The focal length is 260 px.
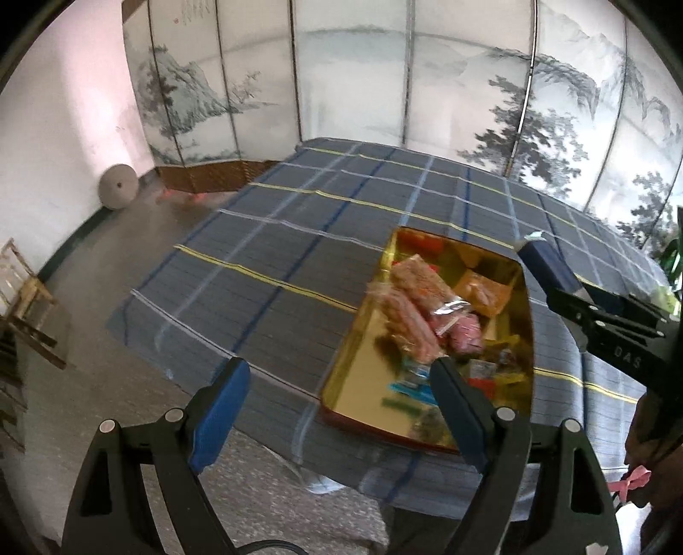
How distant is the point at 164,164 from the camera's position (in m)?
1.566

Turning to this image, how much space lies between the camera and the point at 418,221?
0.405 m

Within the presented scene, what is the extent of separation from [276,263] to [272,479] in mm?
697

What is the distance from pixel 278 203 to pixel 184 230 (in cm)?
144.2

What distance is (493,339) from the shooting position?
263mm

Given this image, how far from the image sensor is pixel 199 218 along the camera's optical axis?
62.05 inches

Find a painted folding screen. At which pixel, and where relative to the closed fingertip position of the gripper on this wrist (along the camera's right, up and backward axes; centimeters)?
[384, 73], offset (18.5, 93.7, -67.5)

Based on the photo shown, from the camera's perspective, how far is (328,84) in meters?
0.900

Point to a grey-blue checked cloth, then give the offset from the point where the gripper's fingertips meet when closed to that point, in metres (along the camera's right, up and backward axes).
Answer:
[299, 239], offset (-0.060, 0.108, -0.245)

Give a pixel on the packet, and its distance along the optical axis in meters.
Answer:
(485, 292), 0.270 meters

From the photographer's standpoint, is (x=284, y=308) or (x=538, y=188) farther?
(x=538, y=188)

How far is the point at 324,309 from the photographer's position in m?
0.294

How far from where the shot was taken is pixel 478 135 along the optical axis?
848mm

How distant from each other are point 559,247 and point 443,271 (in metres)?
0.301

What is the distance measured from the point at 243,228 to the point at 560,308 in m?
0.428

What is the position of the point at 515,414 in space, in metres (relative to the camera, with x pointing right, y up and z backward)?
(0.056, -0.040, -0.063)

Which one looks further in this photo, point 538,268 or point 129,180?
point 129,180

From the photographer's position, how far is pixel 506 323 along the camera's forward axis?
275mm

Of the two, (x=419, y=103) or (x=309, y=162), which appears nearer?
(x=309, y=162)

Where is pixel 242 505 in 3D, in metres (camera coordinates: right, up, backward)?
(-0.305, -0.668, -0.567)

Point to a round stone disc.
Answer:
[118,187]
